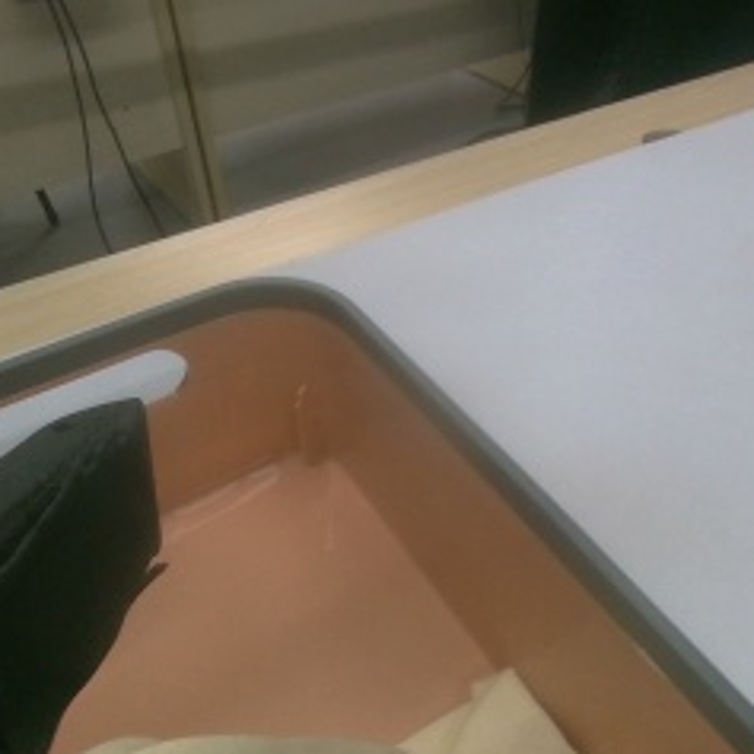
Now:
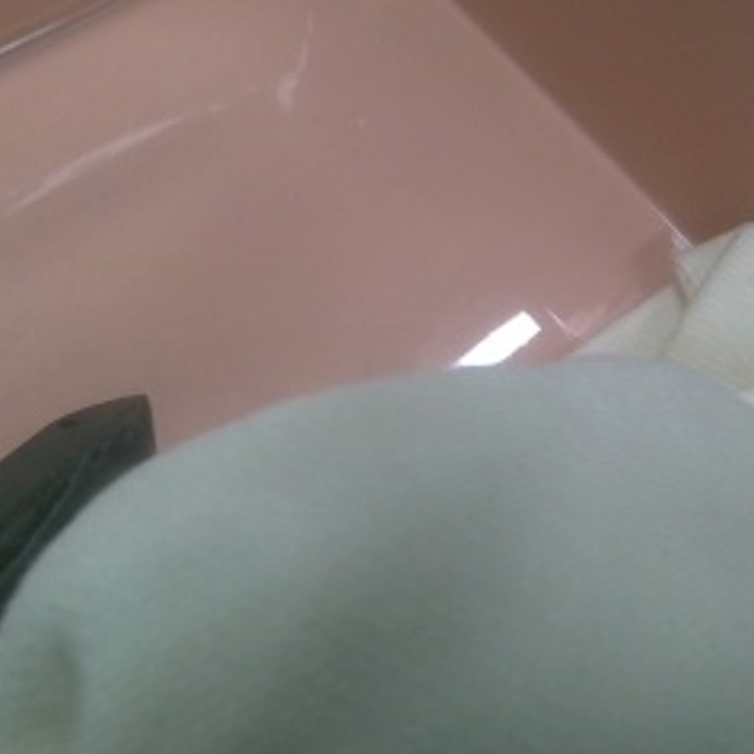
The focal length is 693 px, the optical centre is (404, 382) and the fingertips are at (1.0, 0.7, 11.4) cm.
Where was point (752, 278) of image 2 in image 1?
[506, 698]
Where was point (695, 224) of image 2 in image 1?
[498, 666]
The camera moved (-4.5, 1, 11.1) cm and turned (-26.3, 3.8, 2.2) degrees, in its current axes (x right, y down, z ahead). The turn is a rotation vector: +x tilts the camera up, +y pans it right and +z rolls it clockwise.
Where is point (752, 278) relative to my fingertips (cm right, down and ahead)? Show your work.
In image 1: (506, 698)
Lens distortion: small
Corrected for the turn = (506, 698) rotated by (26.3, -3.8, -2.2) degrees = (457, 357)
Shift in x = 457 - 752 = -295 px
Pixels from centre = 457 - 404 = 53 px
Depth = (focal length * move right - pixels from centre * move ahead) / shift = (693 * (-4.5) - 53 * 11.1) / (-295) = (-3118.5 - 588.3) / (-295) = -3706.8 / (-295) = 12.6 cm
Right of the camera = (x - centre x) * depth / focal length = (752 - 404) * 12.6 / 693 = 6.3 cm
Down from the camera = (y - centre y) * depth / focal length = (278 - 382) * 12.6 / 693 = -1.9 cm
Offset = (right, down, depth) - fingertips = (6.3, -1.9, 12.6) - (1.0, 0.7, 11.4) = (5.3, -2.6, 1.2) cm
Would closing now pinch that exact spot? no
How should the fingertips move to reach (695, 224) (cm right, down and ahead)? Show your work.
In image 1: (498, 666)
Lens distortion: small
Corrected for the turn = (498, 666) rotated by (26.3, -3.8, -2.2) degrees = (450, 330)
Shift in x = 450 - 695 = -245 px
Pixels from centre = 450 - 404 = 46 px
Depth = (focal length * move right - pixels from centre * move ahead) / shift = (693 * (-4.5) - 46 * 11.1) / (-245) = (-3118.5 - 510.6) / (-245) = -3629.1 / (-245) = 14.8 cm
Right of the camera = (x - centre x) * depth / focal length = (695 - 404) * 14.8 / 693 = 6.2 cm
Down from the camera = (y - centre y) * depth / focal length = (224 - 382) * 14.8 / 693 = -3.4 cm
Offset = (right, down, depth) - fingertips = (6.2, -3.4, 14.8) - (1.0, 0.7, 11.4) = (5.2, -4.1, 3.4) cm
Would closing now pinch that exact spot? no
